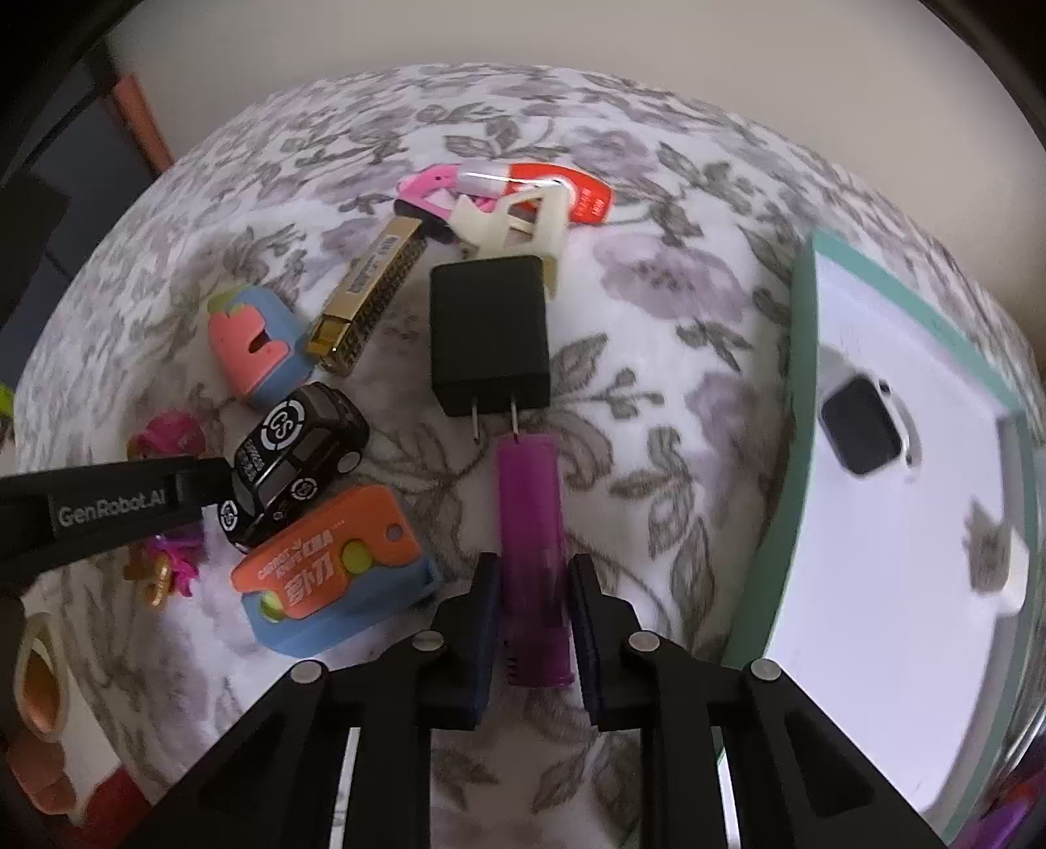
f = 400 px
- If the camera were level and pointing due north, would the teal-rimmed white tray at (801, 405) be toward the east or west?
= east
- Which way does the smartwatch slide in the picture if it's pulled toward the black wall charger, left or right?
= left
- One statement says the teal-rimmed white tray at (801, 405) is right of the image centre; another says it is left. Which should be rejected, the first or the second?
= the second
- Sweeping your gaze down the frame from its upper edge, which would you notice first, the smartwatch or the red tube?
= the red tube
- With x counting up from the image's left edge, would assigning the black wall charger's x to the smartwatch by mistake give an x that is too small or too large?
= too small
